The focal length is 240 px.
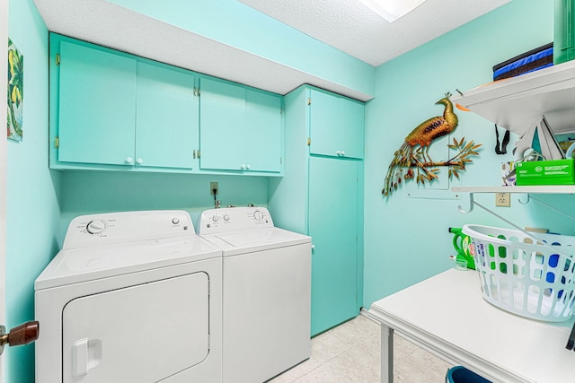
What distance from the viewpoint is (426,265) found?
6.57 feet

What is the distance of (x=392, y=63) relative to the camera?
7.38 feet

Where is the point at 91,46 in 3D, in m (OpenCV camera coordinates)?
(-1.23, -0.91, 1.47)

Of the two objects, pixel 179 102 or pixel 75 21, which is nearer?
pixel 75 21

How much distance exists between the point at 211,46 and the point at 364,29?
3.79 ft

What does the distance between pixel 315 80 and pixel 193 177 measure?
1.36 m

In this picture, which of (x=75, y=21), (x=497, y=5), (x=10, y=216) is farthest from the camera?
(x=497, y=5)

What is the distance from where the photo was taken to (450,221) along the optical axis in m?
1.87

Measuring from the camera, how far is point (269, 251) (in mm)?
1663

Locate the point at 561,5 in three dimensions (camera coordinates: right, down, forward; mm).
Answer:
(804, -547, 692)

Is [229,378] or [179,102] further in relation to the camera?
[179,102]

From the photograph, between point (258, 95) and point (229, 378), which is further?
point (258, 95)

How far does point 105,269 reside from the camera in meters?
1.14

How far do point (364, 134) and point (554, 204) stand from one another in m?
1.52

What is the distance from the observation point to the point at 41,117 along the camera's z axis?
1282 millimetres

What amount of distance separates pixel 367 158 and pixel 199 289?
1980mm

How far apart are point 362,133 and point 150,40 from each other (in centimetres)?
196

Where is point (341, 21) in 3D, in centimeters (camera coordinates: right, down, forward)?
(40, -124, 171)

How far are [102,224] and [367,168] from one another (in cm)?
232

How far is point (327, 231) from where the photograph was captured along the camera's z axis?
221 cm

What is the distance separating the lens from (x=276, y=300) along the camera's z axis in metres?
1.70

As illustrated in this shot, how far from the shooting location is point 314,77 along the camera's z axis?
6.40 ft

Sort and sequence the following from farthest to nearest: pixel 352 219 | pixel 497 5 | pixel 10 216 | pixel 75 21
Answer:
pixel 352 219 → pixel 497 5 → pixel 75 21 → pixel 10 216
